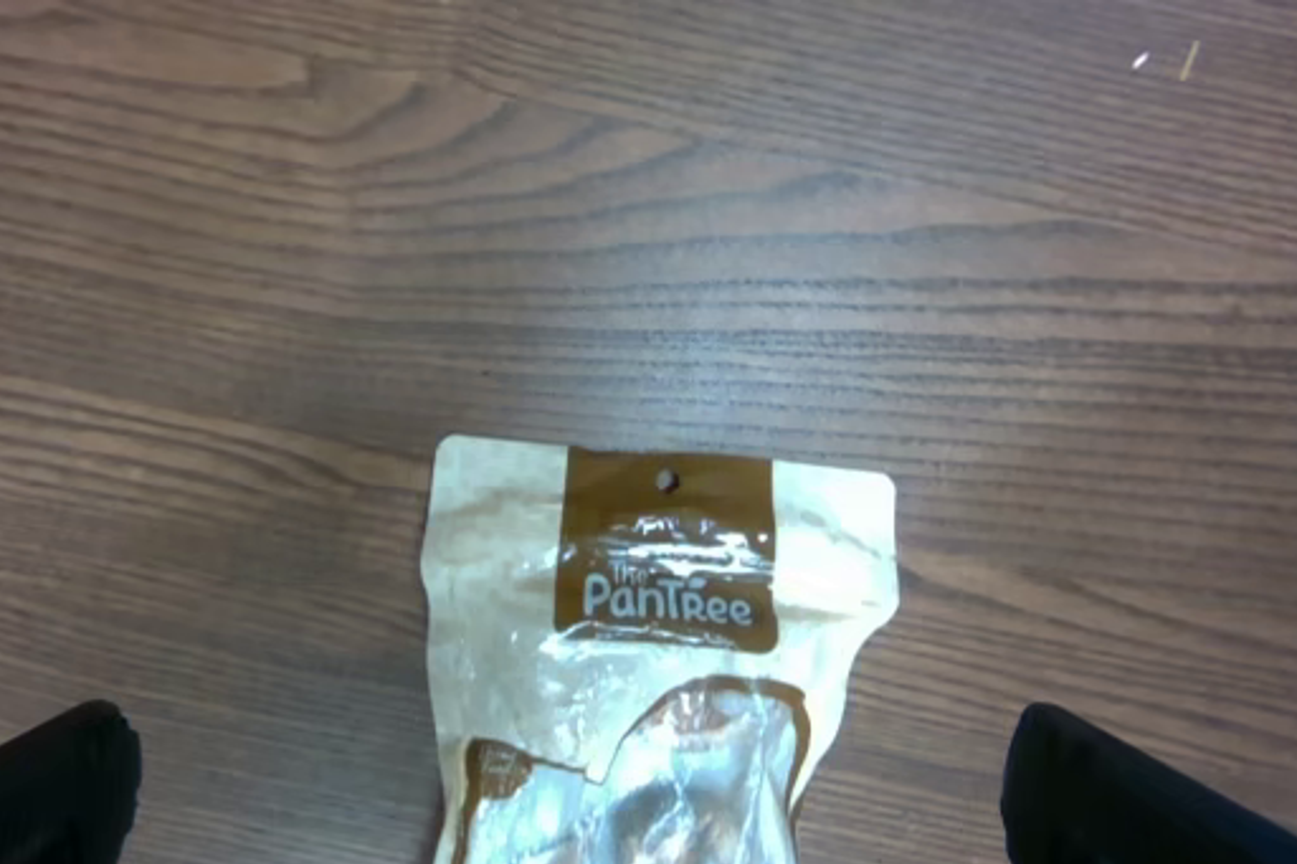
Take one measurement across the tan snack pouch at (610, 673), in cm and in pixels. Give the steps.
True span ≈ 14.0 cm
Edges: (429, 673), (847, 673)
Span in pixels = 847 - 429 = 418 px
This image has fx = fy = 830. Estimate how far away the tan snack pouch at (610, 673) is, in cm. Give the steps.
Distance = focal length × true span / span in pixels = 830 × 14.0 / 418 = 27.8 cm
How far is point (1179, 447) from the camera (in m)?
0.282
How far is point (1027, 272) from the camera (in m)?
0.277
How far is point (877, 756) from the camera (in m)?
0.286
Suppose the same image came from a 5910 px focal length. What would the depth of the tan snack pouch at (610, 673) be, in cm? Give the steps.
Distance = focal length × true span / span in pixels = 5910 × 14.0 / 418 = 197.9 cm
